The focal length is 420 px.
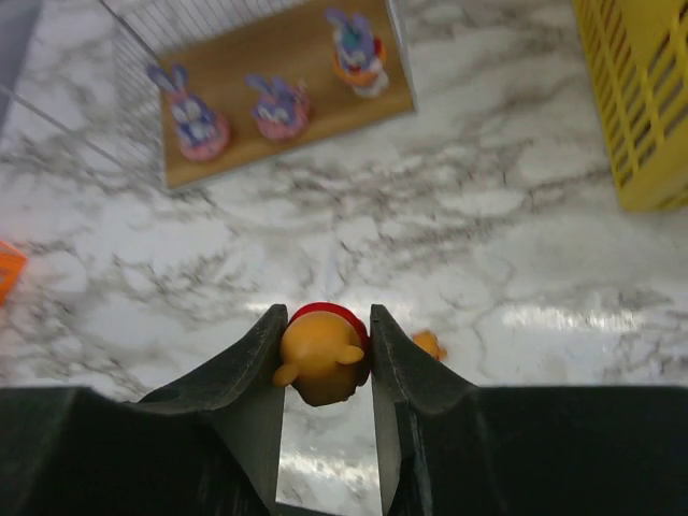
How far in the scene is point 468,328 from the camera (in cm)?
38.1

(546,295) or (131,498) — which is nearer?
(131,498)

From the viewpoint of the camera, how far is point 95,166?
1.786 ft

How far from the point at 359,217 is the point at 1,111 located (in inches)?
22.95

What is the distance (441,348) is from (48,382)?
0.441 meters

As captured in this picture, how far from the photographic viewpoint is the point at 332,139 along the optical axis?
45.9 centimetres

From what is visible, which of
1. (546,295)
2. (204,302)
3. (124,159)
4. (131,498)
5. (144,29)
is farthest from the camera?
(144,29)

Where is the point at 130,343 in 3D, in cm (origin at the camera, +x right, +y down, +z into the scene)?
(-24.0, 9.2, 46.4)

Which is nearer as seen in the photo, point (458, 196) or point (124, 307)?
point (458, 196)

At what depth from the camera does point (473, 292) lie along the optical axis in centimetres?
38.8

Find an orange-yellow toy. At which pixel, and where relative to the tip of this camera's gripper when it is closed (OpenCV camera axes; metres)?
(320, 356), offset (0.000, 0.004, -0.047)

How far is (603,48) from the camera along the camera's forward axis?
1.152 feet

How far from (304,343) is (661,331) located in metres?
0.361

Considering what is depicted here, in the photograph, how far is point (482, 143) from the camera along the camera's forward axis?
42.3 centimetres

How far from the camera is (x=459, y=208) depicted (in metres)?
0.412

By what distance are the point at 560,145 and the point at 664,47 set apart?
0.483ft

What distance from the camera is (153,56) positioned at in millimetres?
555

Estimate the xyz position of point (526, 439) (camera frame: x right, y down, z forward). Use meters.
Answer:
(0.013, 0.013, 0.031)
